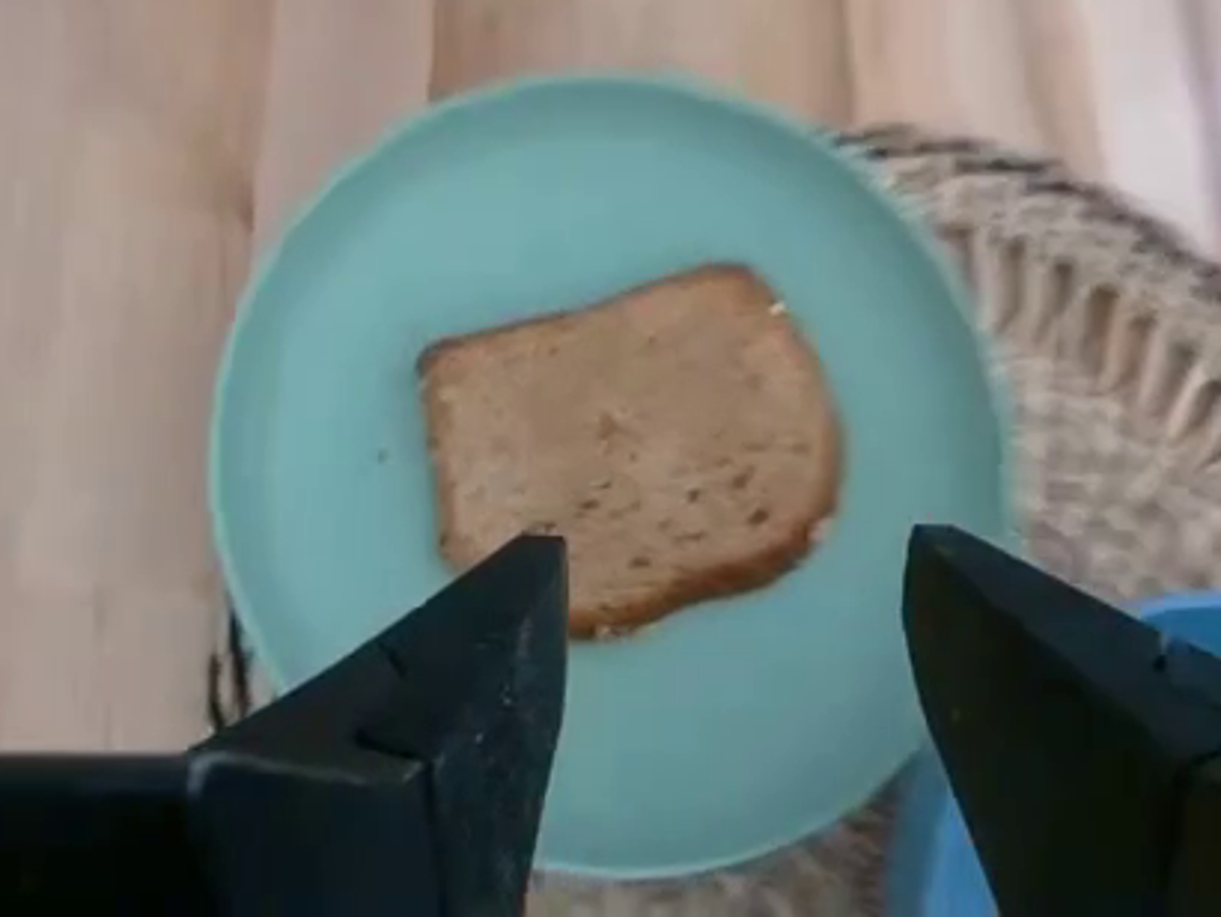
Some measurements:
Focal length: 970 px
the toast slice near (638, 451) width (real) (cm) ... 10.6
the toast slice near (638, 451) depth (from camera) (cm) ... 24.4
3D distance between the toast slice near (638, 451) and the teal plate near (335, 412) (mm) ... 74
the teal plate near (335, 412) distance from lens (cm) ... 22.7
